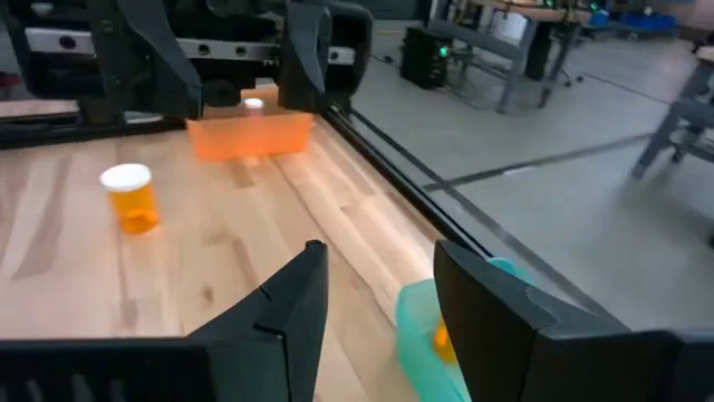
Q: Should a centred tool travel towards or away from the right side of the frame to grab the wide white cap at (x=125, y=178)?
A: Away from.
Q: Is a leftward sweep from the image centre the one that risks meeting the wide white cap at (x=125, y=178)?
A: Yes.
